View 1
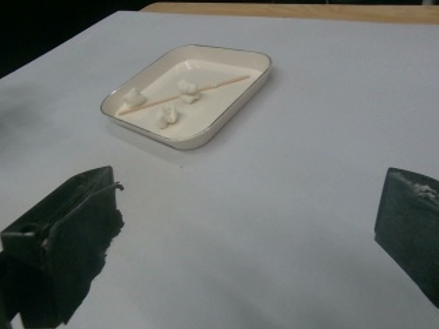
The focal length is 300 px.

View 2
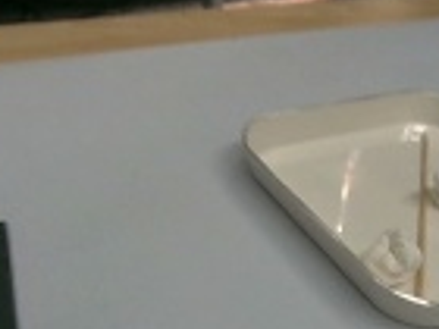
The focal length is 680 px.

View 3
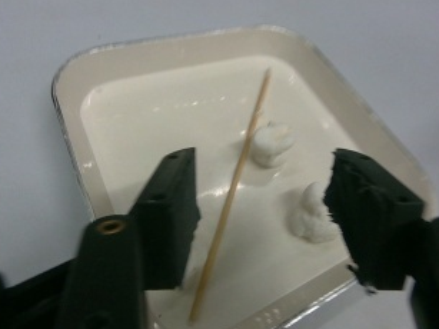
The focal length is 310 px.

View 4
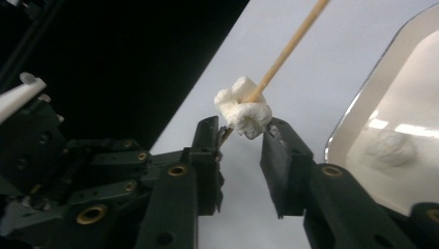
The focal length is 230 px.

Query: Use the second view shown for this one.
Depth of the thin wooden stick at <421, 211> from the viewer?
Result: Roughly 326 mm.
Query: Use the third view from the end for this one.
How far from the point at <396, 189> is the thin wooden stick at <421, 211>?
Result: Roughly 19 mm.
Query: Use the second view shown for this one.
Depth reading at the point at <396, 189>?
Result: Roughly 340 mm.
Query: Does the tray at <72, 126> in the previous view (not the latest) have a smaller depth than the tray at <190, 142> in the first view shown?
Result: Yep.
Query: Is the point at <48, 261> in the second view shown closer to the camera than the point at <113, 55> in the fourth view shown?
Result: Yep.
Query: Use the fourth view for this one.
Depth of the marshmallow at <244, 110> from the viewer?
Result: Roughly 92 mm.
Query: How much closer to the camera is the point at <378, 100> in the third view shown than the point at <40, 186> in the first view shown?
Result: 76 mm.
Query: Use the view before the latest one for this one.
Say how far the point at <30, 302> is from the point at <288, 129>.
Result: Roughly 118 mm.
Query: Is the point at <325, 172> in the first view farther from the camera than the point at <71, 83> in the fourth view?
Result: Nope.
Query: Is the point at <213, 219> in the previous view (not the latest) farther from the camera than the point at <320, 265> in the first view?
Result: Nope.
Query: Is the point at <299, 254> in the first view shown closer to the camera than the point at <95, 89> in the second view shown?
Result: Yep.
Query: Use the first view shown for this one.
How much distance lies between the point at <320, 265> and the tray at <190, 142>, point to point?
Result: Roughly 139 mm.
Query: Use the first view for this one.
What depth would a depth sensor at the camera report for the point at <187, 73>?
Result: Roughly 365 mm.
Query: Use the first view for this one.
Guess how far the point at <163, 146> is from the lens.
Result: Roughly 280 mm.
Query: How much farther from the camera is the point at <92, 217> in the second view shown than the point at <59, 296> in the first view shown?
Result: 240 mm.
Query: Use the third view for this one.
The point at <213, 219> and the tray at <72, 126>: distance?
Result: Roughly 74 mm.
